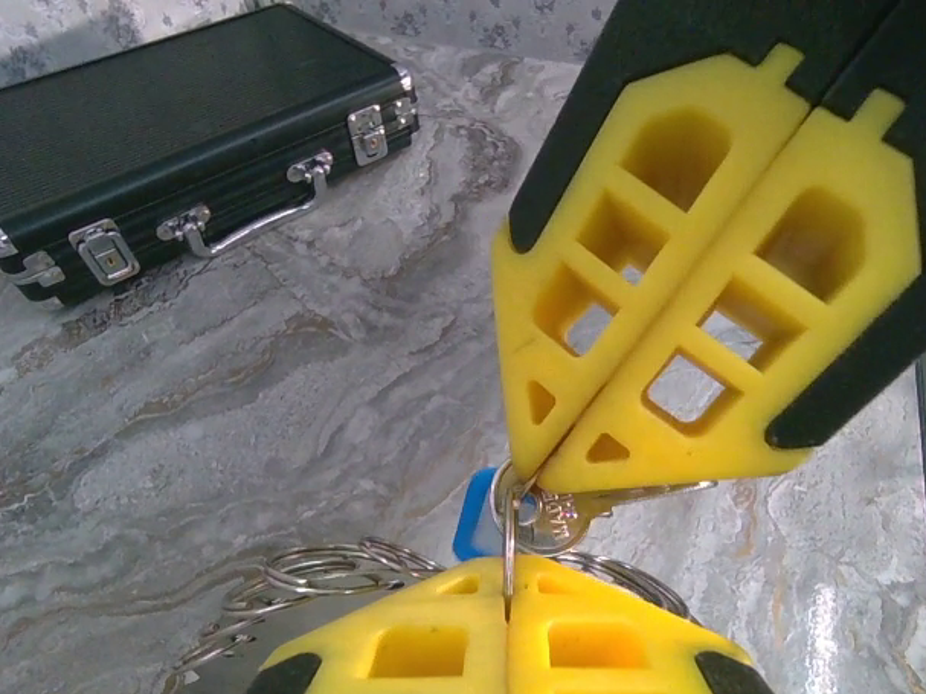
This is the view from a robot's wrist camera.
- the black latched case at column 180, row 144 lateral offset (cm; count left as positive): 21.0
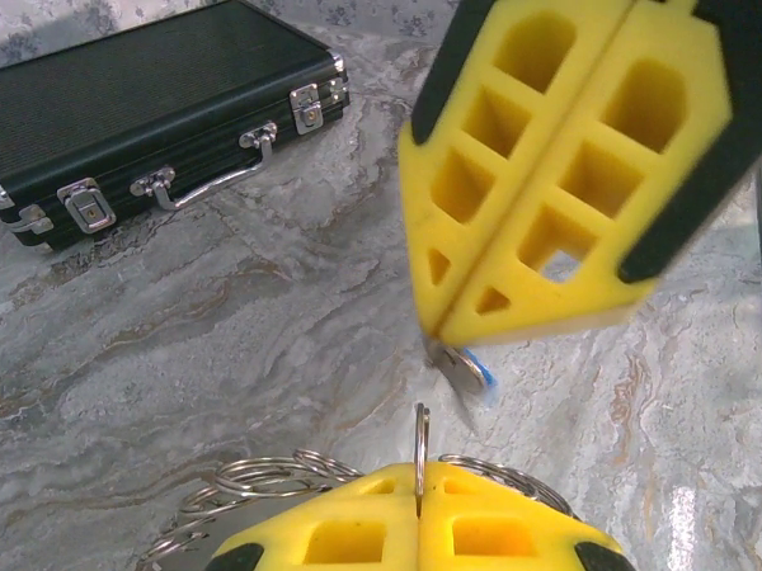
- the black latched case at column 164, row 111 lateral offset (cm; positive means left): 19.7
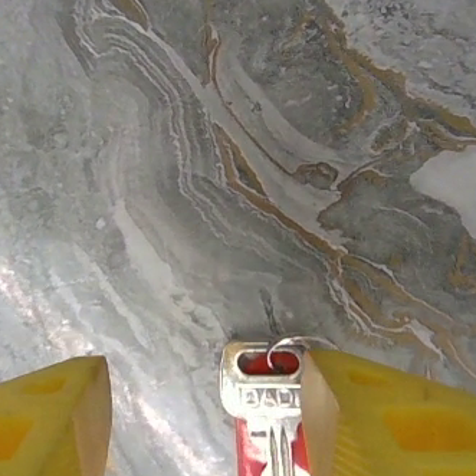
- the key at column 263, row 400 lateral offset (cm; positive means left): -1.5
